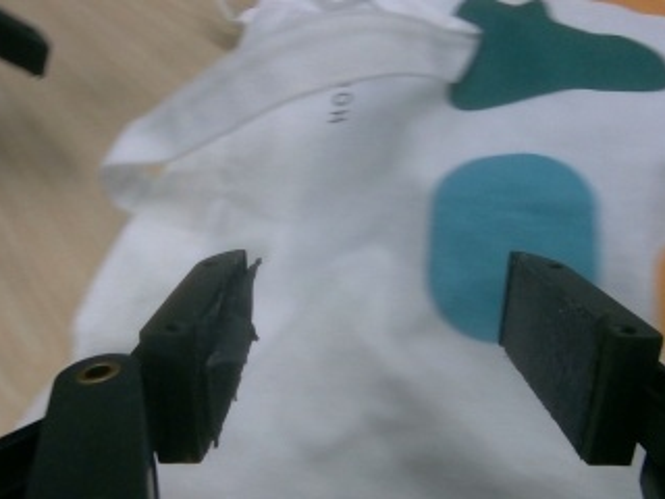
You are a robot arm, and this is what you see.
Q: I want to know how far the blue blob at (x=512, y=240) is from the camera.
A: 172 mm
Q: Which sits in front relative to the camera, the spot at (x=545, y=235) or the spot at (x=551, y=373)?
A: the spot at (x=551, y=373)
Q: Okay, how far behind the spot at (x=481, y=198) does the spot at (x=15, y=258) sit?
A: 40 mm
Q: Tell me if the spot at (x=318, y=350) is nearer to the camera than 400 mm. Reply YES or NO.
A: YES
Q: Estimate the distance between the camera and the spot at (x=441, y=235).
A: 176 mm
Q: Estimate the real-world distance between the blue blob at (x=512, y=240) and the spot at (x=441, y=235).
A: 26 mm
